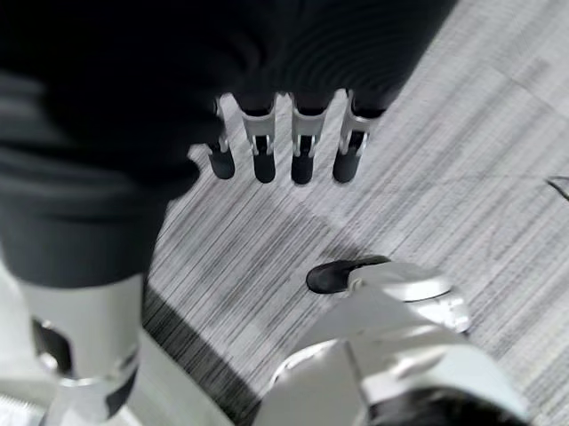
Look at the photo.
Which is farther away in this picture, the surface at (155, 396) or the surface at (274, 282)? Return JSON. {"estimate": "surface at (274, 282)"}
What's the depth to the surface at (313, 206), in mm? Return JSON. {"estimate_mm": 594}
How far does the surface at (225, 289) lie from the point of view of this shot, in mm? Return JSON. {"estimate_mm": 613}
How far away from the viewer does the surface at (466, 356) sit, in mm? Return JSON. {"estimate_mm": 146}
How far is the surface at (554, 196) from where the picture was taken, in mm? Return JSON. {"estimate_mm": 529}
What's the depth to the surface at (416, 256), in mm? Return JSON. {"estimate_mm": 559}
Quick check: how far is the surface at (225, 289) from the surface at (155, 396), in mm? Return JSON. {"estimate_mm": 243}
